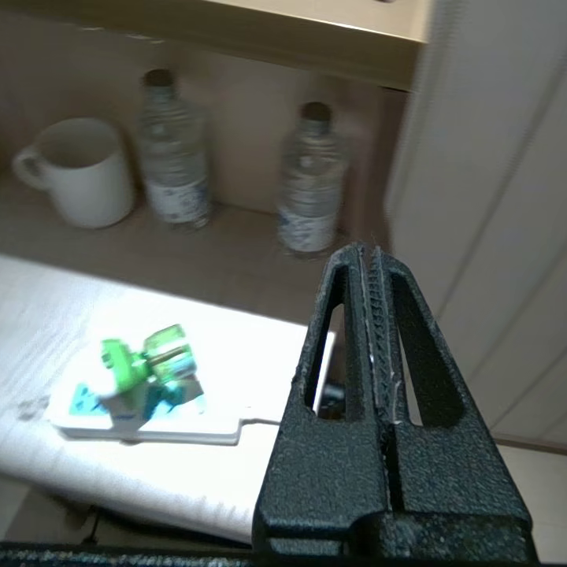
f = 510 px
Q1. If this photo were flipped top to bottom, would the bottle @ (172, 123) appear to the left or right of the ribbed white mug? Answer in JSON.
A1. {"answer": "right"}

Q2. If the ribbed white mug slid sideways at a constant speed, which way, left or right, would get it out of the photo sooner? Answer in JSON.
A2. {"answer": "left"}

